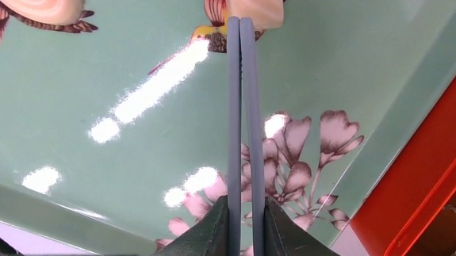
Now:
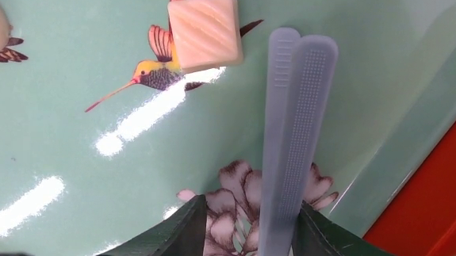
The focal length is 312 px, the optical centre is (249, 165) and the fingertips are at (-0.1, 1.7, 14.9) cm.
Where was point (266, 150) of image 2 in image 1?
[304, 102]
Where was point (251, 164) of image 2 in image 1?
[291, 114]
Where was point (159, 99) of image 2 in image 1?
[212, 60]
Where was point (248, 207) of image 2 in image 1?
[288, 153]
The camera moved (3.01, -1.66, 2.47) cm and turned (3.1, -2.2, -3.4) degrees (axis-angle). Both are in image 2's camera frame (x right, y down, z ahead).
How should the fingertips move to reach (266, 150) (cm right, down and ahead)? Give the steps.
Match in image 1: (304, 102)
Lens distortion: small
Corrected for the turn = (304, 102) rotated by (-3.1, 2.2, 3.4) degrees = (319, 123)
Disparity in x = 319 - 266 = 53 px
Pixels from centre = 319 - 249 = 70 px
Depth = (focal length * move right - pixels from centre * move ahead) / disparity = (312 * 3.01 - 70 * 2.47) / 53 = (939.12 - 172.9) / 53 = 766.22 / 53 = 14.5 cm
Right of the camera = (x - centre x) * depth / focal length = (266 - 249) * 14.5 / 312 = 0.8 cm
Down from the camera = (y - centre y) * depth / focal length = (150 - 165) * 14.5 / 312 = -0.7 cm
From the fingertips = (right, down, depth) - fingertips = (0.8, -0.7, 14.5) - (-0.1, 1.7, 14.9) = (0.9, -2.4, -0.4) cm
Would the fingertips close on that exact spot? no
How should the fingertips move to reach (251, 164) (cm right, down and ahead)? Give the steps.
Match in image 1: (291, 114)
Lens distortion: small
Corrected for the turn = (291, 114) rotated by (-3.1, 2.2, 3.4) degrees = (305, 134)
Disparity in x = 305 - 251 = 54 px
Pixels from centre = 305 - 249 = 56 px
Depth = (focal length * move right - pixels from centre * move ahead) / disparity = (312 * 3.01 - 56 * 2.47) / 54 = (939.12 - 138.32) / 54 = 800.8 / 54 = 14.8 cm
Right of the camera = (x - centre x) * depth / focal length = (251 - 249) * 14.8 / 312 = 0.1 cm
Down from the camera = (y - centre y) * depth / focal length = (164 - 165) * 14.8 / 312 = 0.0 cm
From the fingertips = (right, down, depth) - fingertips = (0.1, 0.0, 14.8) - (-0.1, 1.7, 14.9) = (0.2, -1.7, -0.1) cm
Would the fingertips close on that exact spot? maybe
